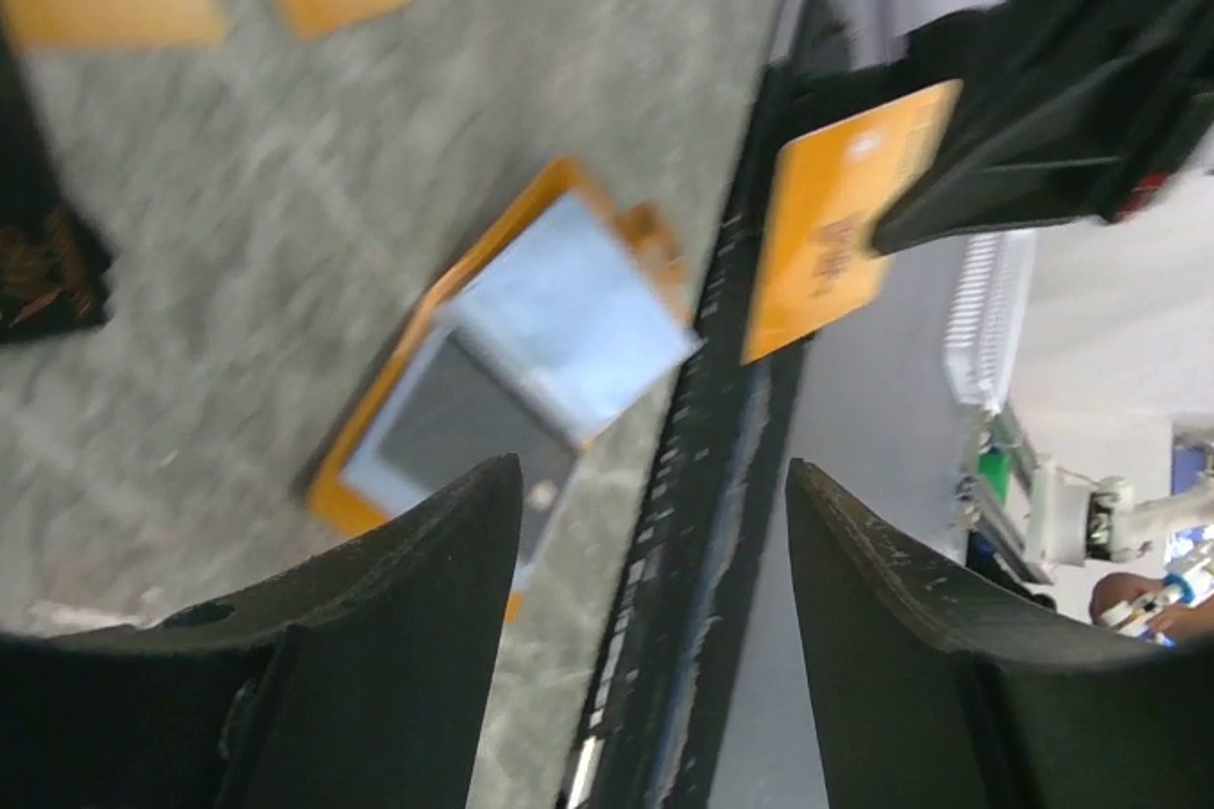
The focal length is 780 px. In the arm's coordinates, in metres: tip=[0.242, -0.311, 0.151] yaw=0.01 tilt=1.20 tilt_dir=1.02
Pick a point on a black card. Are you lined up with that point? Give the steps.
Black card: at (18, 258)
Spot straight below the gripper: (281, 444)
Offset right in the picture ≈ -0.066 m
Offset up in the picture ≈ 0.047 m
Picture right, in the arm's axes = (cos(yaw), sin(yaw)) = (cos(0.01), sin(0.01)) = (1.000, 0.010)
Picture up, in the arm's axes = (-sin(yaw), cos(yaw)) = (-0.010, 1.000)
Move = offset right * picture right + offset up * picture up = -0.066 * (1.000, 0.010) + 0.047 * (-0.010, 1.000) = (-0.066, 0.046) m
Goal = tip + move = (0.242, -0.311) + (-0.066, 0.046) = (0.176, -0.265) m
Distance to move = sqrt((-0.066)^2 + 0.046^2) = 0.080 m
Lined up (within 0.02 m)? 0.080 >= 0.02, so no
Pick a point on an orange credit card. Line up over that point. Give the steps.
Orange credit card: at (826, 267)
Spot straight below the gripper: (281, 444)
Offset right in the picture ≈ 0.092 m
Offset up in the picture ≈ 0.054 m
Picture right, in the arm's axes = (cos(yaw), sin(yaw)) = (cos(0.01), sin(0.01)) = (1.000, 0.010)
Picture up, in the arm's axes = (-sin(yaw), cos(yaw)) = (-0.010, 1.000)
Move = offset right * picture right + offset up * picture up = 0.092 * (1.000, 0.010) + 0.054 * (-0.010, 1.000) = (0.091, 0.055) m
Goal = tip + move = (0.242, -0.311) + (0.091, 0.055) = (0.333, -0.256) m
Distance to move = sqrt(0.091^2 + 0.055^2) = 0.106 m
Lined up to begin with (within 0.02 m)? 0.106 >= 0.02, so no
